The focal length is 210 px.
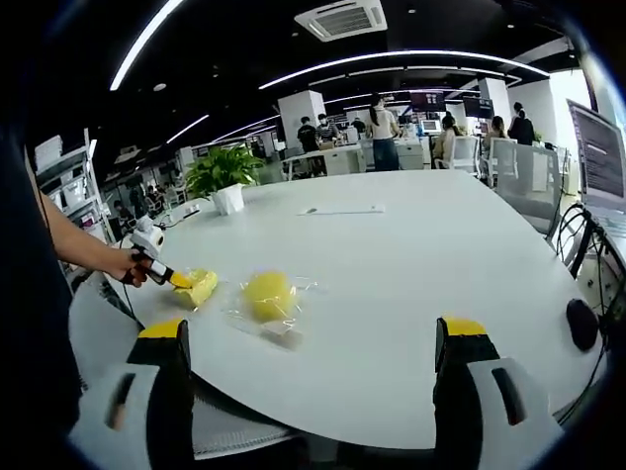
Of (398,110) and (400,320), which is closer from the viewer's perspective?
(400,320)

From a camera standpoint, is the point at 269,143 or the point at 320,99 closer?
the point at 320,99

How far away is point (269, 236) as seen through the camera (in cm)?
60.3

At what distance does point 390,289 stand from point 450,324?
23.7cm

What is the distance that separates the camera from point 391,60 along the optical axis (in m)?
3.008

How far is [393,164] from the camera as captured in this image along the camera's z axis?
253.0 centimetres

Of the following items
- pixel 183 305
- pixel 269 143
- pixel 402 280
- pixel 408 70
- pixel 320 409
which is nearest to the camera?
pixel 320 409

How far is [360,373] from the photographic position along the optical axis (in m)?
0.193

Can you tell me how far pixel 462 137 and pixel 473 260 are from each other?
2.206m

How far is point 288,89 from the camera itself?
4.278 metres

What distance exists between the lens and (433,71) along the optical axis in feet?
10.520

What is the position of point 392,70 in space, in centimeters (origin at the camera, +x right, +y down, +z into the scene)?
(184.5, -380.9, 347.0)

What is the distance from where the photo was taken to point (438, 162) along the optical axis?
7.103 ft

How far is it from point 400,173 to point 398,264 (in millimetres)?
874

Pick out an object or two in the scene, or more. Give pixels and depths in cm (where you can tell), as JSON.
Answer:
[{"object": "potted plant", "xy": [224, 175], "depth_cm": 84.2}, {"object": "black mouse", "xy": [581, 324]}, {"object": "monitor", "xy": [600, 155]}, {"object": "flat sheet", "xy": [341, 209], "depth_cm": 69.1}]

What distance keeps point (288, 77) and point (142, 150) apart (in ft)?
15.530

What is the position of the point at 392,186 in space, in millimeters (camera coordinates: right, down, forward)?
(342, -209, 840)

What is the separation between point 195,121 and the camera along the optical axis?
4205 mm
